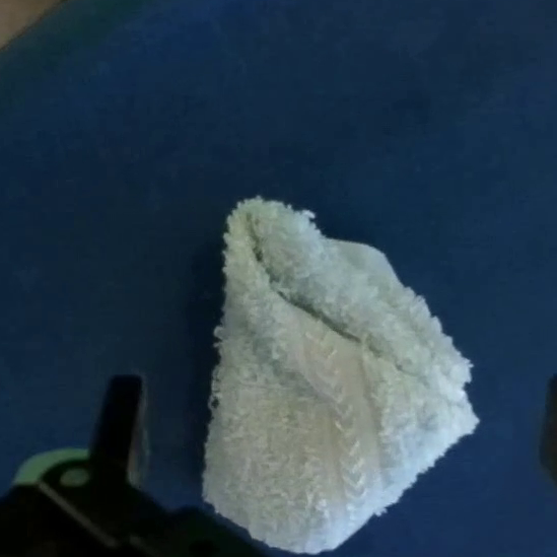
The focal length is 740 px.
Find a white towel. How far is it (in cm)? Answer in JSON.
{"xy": [325, 422], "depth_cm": 21.7}
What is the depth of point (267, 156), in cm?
24.9
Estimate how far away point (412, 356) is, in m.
0.214
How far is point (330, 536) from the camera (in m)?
0.224
